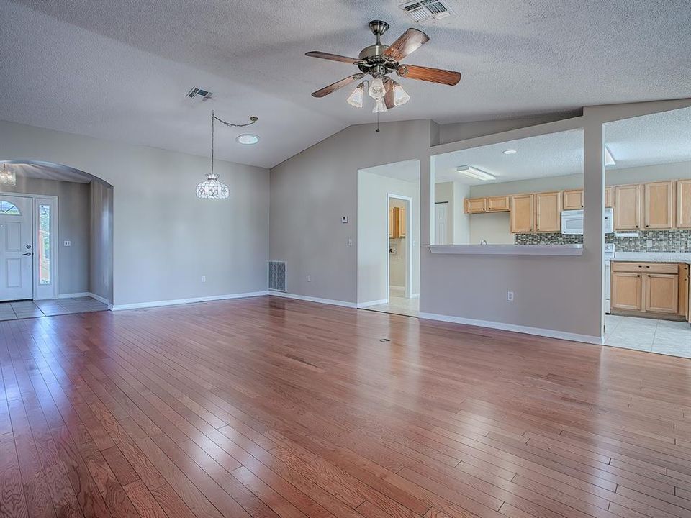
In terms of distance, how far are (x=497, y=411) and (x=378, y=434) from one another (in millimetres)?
832

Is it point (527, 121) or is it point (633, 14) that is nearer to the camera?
point (633, 14)

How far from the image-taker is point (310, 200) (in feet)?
23.5

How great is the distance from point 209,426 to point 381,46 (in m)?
2.85

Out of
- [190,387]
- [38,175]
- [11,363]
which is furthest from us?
[38,175]

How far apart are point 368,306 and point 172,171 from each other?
435cm

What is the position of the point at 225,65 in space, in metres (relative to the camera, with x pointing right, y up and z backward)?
(-1.33, 2.15, -4.05)

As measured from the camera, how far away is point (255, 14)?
3.01 meters

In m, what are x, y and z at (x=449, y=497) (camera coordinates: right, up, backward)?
(0.44, -1.01, -1.54)

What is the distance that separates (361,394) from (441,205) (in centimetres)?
611

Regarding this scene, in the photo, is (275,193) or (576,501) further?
(275,193)

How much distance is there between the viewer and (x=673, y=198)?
5461mm

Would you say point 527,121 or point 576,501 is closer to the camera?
point 576,501

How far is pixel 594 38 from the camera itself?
2.74m

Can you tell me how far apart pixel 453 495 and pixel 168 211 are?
6.57 m

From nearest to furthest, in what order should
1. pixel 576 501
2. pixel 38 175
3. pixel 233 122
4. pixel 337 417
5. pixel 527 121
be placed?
pixel 576 501 → pixel 337 417 → pixel 527 121 → pixel 233 122 → pixel 38 175

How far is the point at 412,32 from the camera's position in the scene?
2.34 meters

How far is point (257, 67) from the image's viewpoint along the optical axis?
4.08 metres

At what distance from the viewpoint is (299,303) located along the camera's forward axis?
6.88 metres

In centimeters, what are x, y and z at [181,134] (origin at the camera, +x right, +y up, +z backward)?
(-271, 206, -602)

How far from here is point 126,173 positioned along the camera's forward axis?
615 cm

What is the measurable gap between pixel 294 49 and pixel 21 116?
4181 millimetres

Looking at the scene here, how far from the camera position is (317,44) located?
11.3 ft
